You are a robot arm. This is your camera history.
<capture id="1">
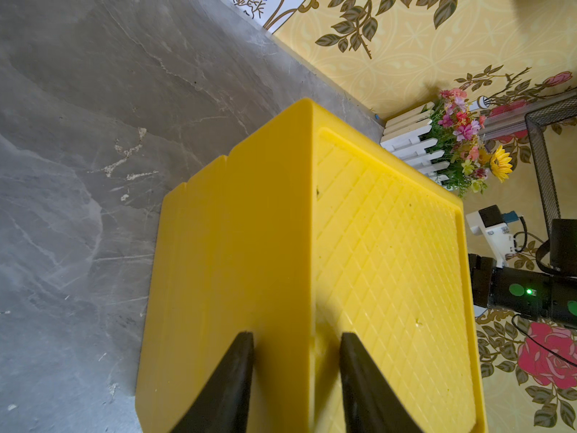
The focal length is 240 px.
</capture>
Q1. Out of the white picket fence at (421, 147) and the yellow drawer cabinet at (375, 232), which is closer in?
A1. The yellow drawer cabinet.

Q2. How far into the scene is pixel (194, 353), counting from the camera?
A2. 13.5 cm.

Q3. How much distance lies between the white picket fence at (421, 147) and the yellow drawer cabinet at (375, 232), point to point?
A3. 53.0 cm.

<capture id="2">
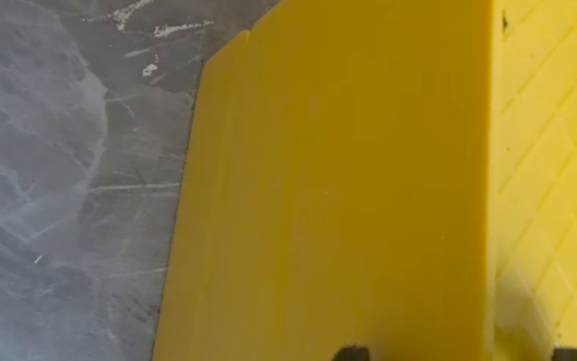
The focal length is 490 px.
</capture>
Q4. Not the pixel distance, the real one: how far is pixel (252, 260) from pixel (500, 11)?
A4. 11.2 cm.

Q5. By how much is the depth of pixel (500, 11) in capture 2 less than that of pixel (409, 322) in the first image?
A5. 4.7 cm.

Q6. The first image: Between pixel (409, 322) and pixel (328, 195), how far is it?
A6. 8.1 cm.

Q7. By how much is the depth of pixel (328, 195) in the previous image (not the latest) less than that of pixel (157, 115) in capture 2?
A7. 18.2 cm.

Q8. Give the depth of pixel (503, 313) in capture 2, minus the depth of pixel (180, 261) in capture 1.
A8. -9.6 cm.

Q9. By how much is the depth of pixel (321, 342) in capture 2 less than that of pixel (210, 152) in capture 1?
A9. 18.1 cm.

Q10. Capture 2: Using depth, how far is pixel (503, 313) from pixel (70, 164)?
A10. 22.9 cm.

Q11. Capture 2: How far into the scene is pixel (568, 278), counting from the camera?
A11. 9.0 cm.

